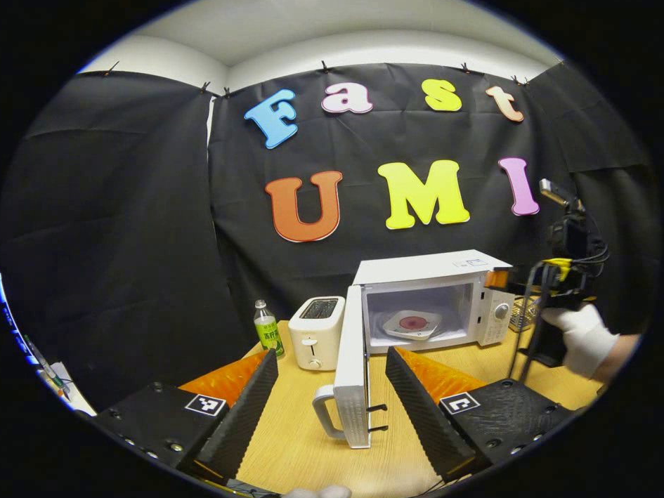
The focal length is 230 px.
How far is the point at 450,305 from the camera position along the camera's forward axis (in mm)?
567

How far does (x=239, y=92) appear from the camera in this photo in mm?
803

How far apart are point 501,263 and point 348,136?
74.5 centimetres

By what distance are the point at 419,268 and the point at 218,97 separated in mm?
1301

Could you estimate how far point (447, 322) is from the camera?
522 mm

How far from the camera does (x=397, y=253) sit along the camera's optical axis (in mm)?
810

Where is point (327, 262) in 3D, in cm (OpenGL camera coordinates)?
(-1.6, -5.6, -83.3)

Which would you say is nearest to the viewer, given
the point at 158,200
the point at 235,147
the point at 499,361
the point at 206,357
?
the point at 499,361

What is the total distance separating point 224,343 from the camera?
76.3 cm

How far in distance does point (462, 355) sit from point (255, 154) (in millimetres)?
1070

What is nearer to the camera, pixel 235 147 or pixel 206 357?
pixel 206 357

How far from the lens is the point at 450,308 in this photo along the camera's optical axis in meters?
0.561

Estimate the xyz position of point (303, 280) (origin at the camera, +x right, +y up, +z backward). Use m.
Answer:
(-0.110, -0.137, -0.842)

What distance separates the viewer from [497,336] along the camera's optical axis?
0.409 m

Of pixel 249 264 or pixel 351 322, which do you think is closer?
pixel 351 322

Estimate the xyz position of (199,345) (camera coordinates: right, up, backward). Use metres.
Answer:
(-0.511, -0.414, -0.676)

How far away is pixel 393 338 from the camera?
527 mm

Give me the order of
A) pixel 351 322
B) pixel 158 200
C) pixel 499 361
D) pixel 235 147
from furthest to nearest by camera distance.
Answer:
pixel 235 147
pixel 158 200
pixel 499 361
pixel 351 322

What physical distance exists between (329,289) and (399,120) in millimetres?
836

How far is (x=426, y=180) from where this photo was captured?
0.771 m

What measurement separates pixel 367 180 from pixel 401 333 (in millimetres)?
612

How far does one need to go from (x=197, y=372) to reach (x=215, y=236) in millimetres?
629

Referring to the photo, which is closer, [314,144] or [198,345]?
[198,345]
